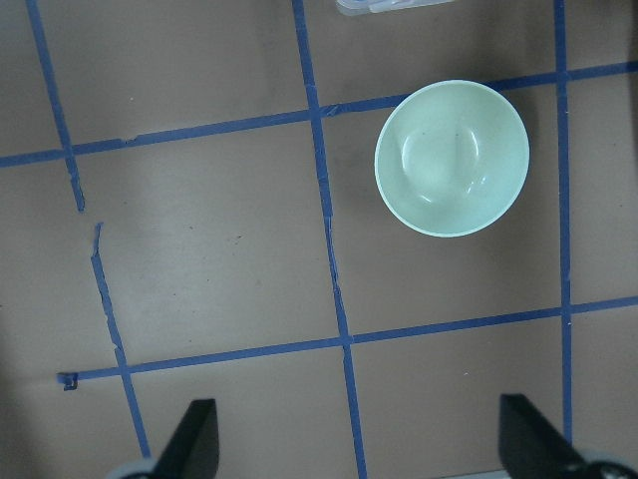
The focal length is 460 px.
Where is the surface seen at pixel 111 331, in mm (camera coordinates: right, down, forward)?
(-227, 100, 502)

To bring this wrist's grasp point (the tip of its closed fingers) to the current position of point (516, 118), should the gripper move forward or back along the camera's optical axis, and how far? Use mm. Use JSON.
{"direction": "forward", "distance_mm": 236}

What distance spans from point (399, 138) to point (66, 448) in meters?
0.51

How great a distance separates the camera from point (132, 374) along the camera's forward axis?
20.25 inches

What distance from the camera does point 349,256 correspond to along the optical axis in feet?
1.58

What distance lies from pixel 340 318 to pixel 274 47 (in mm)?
281

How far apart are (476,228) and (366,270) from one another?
0.12 meters

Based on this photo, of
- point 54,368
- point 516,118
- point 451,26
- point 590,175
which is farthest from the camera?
point 54,368

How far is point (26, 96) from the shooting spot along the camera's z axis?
44.5 cm

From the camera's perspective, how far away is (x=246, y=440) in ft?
1.75

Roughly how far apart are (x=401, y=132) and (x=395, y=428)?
33.0 cm

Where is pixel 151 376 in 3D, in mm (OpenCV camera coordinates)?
(-189, 152, 515)

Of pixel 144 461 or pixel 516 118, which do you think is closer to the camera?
pixel 516 118

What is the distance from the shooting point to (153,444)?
535 mm

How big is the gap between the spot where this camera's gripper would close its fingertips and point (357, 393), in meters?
0.38

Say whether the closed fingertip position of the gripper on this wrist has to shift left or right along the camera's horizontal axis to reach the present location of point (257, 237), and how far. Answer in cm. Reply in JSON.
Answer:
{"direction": "left", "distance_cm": 7.7}

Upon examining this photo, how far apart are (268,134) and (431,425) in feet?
1.21

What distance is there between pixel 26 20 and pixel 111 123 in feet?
0.39

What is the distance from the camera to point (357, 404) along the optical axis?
1.715 feet

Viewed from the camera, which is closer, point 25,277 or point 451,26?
point 451,26

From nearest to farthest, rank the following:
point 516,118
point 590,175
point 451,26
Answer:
point 516,118, point 451,26, point 590,175

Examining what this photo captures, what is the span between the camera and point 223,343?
19.90 inches

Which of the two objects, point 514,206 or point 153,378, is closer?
point 514,206

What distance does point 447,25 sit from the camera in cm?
43.2

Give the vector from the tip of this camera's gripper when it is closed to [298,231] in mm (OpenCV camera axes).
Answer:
(-35, -66, 317)

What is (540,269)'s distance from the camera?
0.49 m

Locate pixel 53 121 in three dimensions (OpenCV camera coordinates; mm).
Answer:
(-261, -115, 451)
